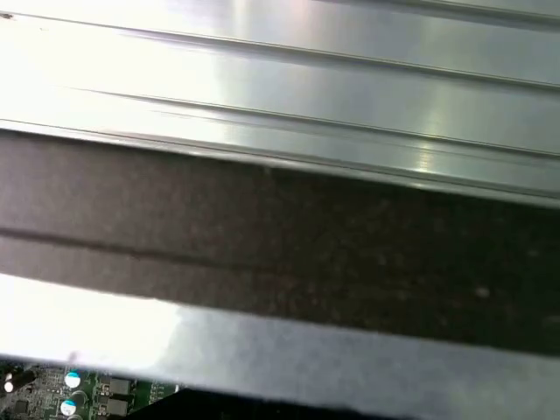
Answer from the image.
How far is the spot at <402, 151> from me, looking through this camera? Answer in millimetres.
192 millimetres
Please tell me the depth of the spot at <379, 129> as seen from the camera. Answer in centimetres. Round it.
19 centimetres
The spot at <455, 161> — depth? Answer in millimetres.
190 millimetres
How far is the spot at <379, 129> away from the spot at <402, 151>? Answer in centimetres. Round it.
2 centimetres
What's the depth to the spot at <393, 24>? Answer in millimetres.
191 millimetres
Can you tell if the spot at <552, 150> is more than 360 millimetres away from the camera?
nope
